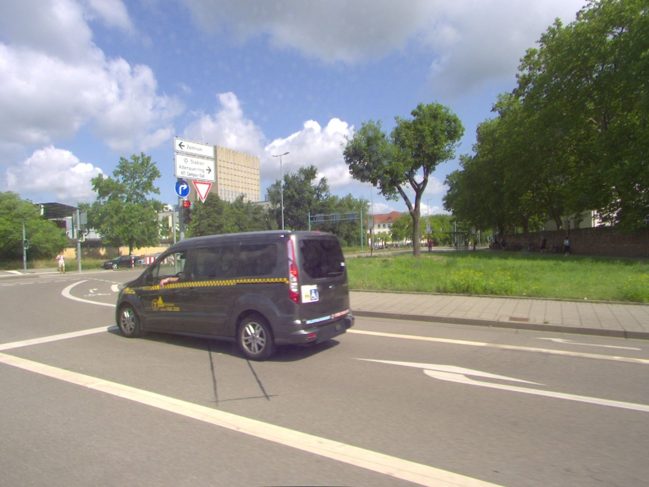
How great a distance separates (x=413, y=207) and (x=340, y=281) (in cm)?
2372

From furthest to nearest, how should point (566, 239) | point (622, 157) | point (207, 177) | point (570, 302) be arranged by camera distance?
point (566, 239) → point (622, 157) → point (207, 177) → point (570, 302)

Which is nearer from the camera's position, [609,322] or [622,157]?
[609,322]

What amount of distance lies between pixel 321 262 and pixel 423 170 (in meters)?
22.7

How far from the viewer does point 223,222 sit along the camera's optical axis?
69.5m

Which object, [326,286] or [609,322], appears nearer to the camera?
[326,286]

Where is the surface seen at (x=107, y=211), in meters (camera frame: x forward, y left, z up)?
(52.93, 29.57, 4.23)

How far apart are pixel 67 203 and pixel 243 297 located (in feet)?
265

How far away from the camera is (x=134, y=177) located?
5784 cm

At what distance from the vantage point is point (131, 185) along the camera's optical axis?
57882mm

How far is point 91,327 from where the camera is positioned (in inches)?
321

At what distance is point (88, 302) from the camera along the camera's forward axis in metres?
12.1

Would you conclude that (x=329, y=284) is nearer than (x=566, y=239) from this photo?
Yes

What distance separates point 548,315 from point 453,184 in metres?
63.9

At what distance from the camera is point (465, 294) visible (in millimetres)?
11209

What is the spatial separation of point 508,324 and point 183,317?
20.1ft

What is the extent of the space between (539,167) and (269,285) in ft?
111

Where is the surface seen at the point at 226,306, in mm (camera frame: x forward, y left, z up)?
(5907, 1482, -908)

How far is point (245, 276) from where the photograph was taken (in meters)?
5.78

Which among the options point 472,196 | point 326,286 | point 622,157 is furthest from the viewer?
point 472,196

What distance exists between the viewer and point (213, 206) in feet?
234

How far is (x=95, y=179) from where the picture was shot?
52.8m

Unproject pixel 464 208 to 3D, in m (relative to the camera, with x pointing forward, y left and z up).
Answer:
(53.79, -18.40, 4.47)
